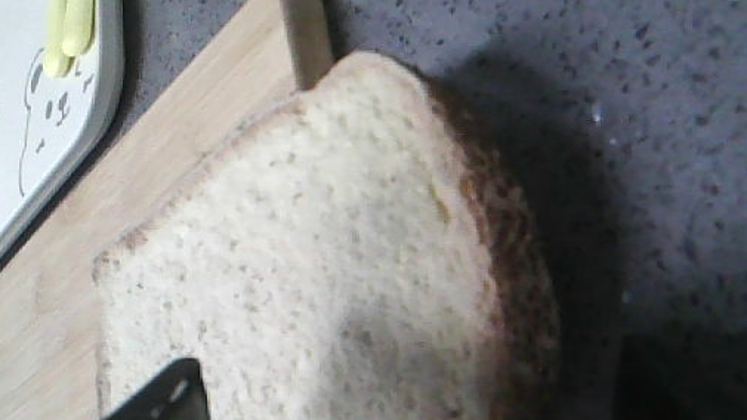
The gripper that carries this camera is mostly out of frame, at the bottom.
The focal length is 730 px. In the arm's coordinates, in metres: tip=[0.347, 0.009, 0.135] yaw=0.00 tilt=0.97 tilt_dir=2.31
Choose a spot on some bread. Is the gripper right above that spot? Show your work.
Bread: at (343, 263)
Where the gripper would land: (437, 403)
Error right in the picture ≈ -0.022 m
Error up in the picture ≈ 0.026 m
Picture right, in the arm's axes = (cos(yaw), sin(yaw)) = (cos(0.00), sin(0.00)) = (1.000, 0.000)
Picture up, in the arm's axes = (-sin(yaw), cos(yaw)) = (0.000, 1.000)
Move = error right × picture right + error up × picture up = -0.022 × (1.000, 0.000) + 0.026 × (0.000, 1.000) = (-0.022, 0.026) m
Goal = tip + move = (0.347, 0.009) + (-0.022, 0.026) = (0.325, 0.035) m
Length of the move = √((-0.022)² + 0.026²) = 0.034 m
Lined up (within 0.02 m)? 0.034 ≥ 0.02, so no
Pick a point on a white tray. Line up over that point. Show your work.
White tray: at (18, 127)
Where the gripper would land: (437, 403)
Error right in the picture ≈ -0.337 m
Error up in the picture ≈ 0.161 m
Picture right, in the arm's axes = (cos(yaw), sin(yaw)) = (cos(0.00), sin(0.00)) = (1.000, 0.000)
Picture up, in the arm's axes = (-sin(yaw), cos(yaw)) = (0.000, 1.000)
Move = error right × picture right + error up × picture up = -0.337 × (1.000, 0.000) + 0.161 × (0.000, 1.000) = (-0.337, 0.161) m
Goal = tip + move = (0.347, 0.009) + (-0.337, 0.161) = (0.010, 0.170) m
Length of the move = √((-0.337)² + 0.161²) = 0.373 m
Lined up already (within 0.02 m)? 0.373 ≥ 0.02, so no
